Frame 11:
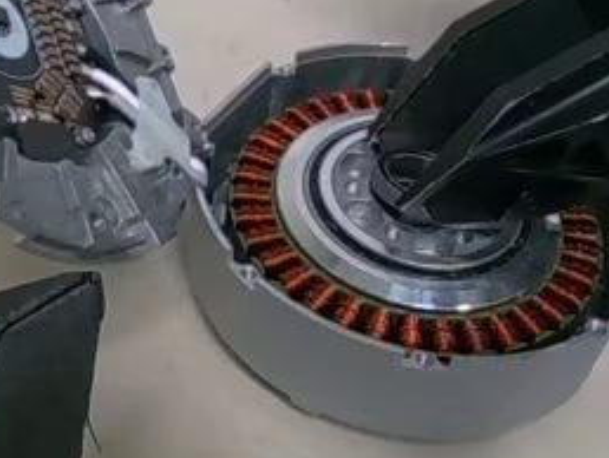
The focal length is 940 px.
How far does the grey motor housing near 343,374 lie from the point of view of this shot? Depth: 14.3 centimeters.
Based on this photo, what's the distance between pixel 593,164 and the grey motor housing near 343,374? ~5.1 centimeters
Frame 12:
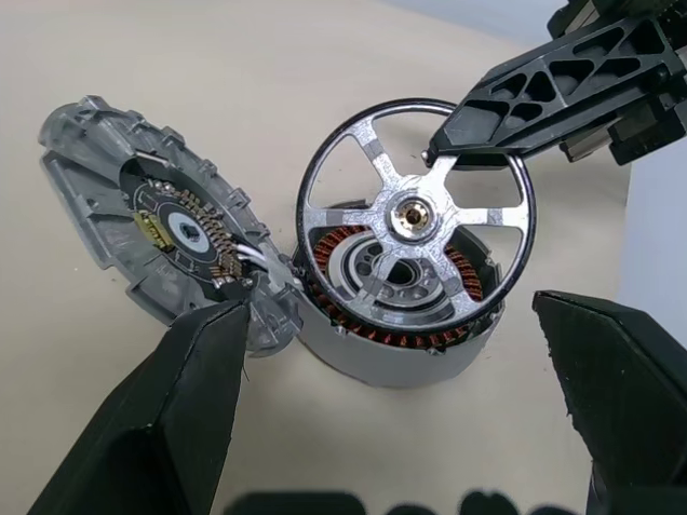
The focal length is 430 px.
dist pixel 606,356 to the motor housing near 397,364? Roughly 7.6 centimeters.
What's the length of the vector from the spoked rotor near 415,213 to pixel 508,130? Around 3.4 centimeters, point to point.
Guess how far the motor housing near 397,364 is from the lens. About 14.2 centimeters.
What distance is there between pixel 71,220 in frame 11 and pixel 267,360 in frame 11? I get 4.4 centimeters.
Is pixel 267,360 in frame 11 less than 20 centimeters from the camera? yes
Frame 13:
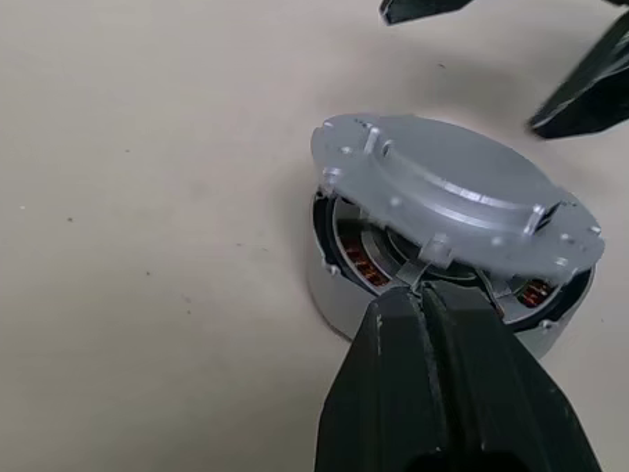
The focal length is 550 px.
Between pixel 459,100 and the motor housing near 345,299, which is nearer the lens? It looks like the motor housing near 345,299 is nearer.
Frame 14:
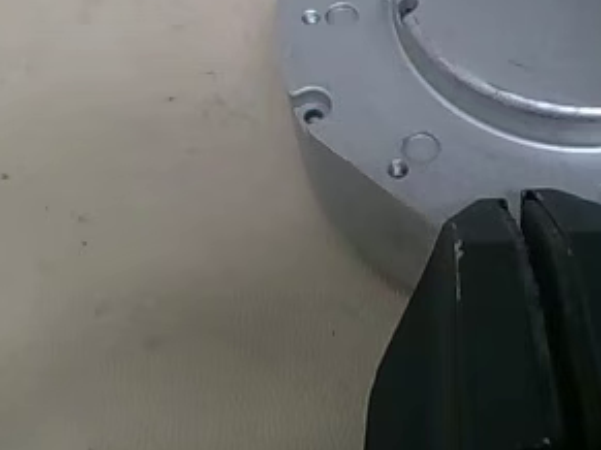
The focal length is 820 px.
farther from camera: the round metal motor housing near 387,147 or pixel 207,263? Pixel 207,263 lies farther out.
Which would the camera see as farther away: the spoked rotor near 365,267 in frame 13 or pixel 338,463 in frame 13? the spoked rotor near 365,267 in frame 13
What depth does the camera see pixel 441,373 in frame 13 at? That's 6.8 centimeters.
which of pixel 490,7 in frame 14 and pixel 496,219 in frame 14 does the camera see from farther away pixel 490,7 in frame 14
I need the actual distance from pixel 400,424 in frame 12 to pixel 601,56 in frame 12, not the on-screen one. Around 13.0 centimeters.
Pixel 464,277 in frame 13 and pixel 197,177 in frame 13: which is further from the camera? My answer is pixel 197,177 in frame 13.
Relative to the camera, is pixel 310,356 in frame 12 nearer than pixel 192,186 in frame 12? no
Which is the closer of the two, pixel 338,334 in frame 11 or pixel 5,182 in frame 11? Pixel 5,182 in frame 11, I think.
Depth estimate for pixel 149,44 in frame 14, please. It's 16.3 centimeters away.
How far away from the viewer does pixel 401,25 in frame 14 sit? 12.2 centimeters from the camera.
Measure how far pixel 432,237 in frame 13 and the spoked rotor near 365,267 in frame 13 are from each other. Approximately 1.9 centimeters.
